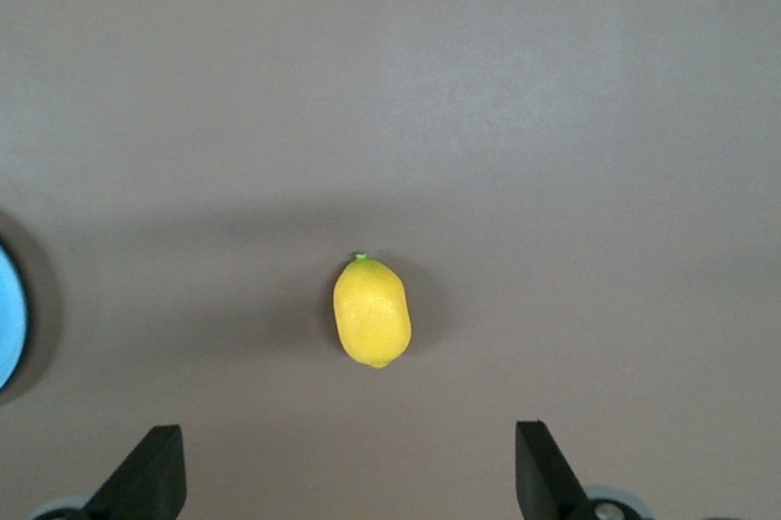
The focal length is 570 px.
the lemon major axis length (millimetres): 93
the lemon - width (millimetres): 56
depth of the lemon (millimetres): 440
